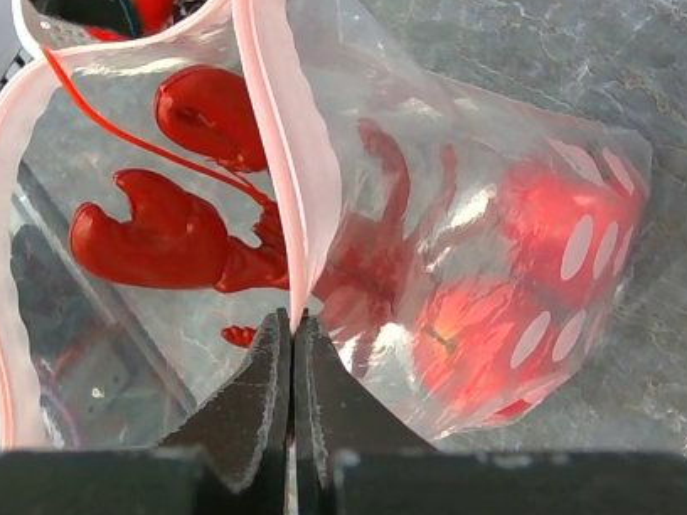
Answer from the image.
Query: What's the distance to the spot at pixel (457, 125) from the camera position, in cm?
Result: about 22.1 cm
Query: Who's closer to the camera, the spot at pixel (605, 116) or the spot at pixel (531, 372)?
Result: the spot at pixel (531, 372)
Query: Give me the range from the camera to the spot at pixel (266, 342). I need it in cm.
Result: about 12.4 cm
